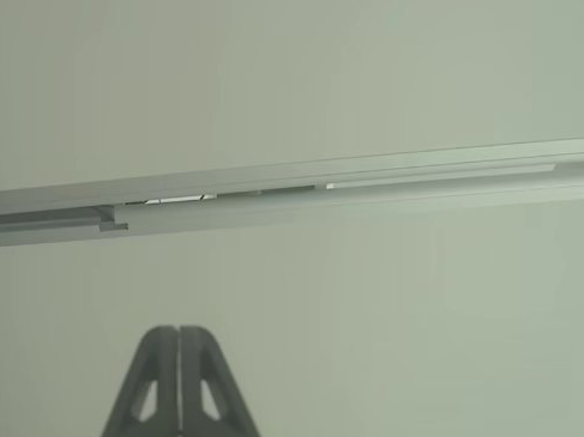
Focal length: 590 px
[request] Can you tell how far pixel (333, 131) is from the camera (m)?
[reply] 0.745 meters
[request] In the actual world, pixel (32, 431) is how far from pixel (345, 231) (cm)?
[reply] 54.1 centimeters
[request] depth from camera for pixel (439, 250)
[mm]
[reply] 856 millimeters
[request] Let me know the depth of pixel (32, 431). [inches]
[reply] 31.4 inches
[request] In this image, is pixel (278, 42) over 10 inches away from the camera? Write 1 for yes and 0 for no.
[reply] 1
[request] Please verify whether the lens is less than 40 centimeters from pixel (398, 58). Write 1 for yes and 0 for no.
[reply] 0
